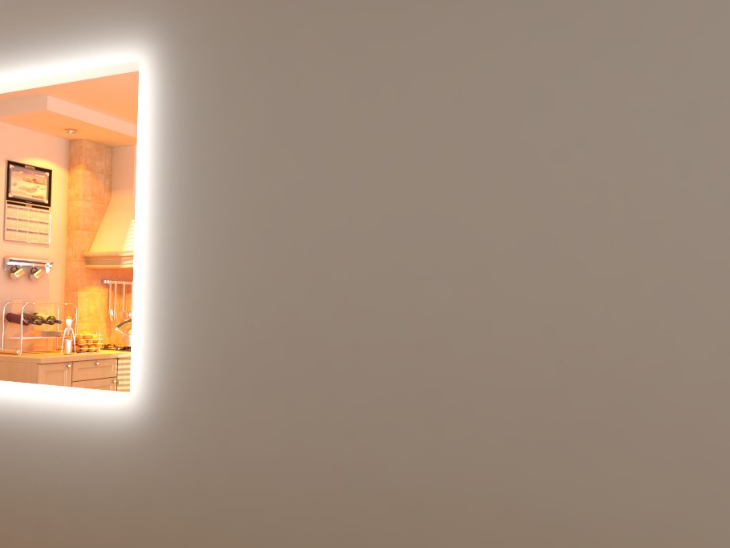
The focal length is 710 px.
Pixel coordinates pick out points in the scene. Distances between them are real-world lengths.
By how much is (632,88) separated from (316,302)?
1.21 metres

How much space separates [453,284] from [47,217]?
441cm

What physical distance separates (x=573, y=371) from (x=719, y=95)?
2.85 ft

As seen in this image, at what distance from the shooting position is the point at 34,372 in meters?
4.85

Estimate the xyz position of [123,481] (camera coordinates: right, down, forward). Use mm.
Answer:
(-965, 829, 2809)

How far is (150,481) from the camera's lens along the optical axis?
275 cm

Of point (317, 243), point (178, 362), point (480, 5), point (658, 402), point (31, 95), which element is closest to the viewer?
point (658, 402)

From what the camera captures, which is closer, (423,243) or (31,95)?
(423,243)

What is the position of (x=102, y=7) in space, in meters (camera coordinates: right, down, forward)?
(-1.10, -1.12, 2.98)

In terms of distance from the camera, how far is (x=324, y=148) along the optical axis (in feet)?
8.20

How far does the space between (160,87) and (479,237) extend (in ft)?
4.75

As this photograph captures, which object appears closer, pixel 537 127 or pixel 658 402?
pixel 658 402

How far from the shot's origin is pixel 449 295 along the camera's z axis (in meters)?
2.28

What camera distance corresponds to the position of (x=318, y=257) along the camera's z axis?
8.16 ft

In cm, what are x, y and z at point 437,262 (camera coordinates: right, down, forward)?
(23, -4, 230)

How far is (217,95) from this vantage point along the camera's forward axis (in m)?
2.70

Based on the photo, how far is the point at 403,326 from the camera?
2.34 meters

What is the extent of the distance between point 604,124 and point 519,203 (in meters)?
0.33

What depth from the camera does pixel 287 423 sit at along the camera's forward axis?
251 cm

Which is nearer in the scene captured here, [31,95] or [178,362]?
[178,362]

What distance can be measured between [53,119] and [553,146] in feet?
13.8

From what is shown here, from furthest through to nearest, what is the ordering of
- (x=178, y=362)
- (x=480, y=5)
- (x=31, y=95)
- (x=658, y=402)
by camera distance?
(x=31, y=95)
(x=178, y=362)
(x=480, y=5)
(x=658, y=402)

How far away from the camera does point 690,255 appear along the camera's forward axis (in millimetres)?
1998
